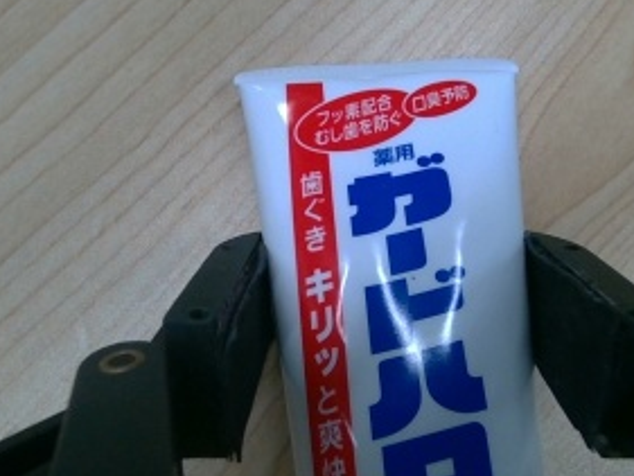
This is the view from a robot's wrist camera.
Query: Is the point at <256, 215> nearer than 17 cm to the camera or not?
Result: yes
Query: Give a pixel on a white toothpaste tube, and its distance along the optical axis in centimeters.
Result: <395, 285>, 8.6 cm
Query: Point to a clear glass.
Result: I can't see the clear glass here.
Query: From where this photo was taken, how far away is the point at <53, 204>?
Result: The camera's distance to the point at <53, 204> comes out to 11.3 cm.
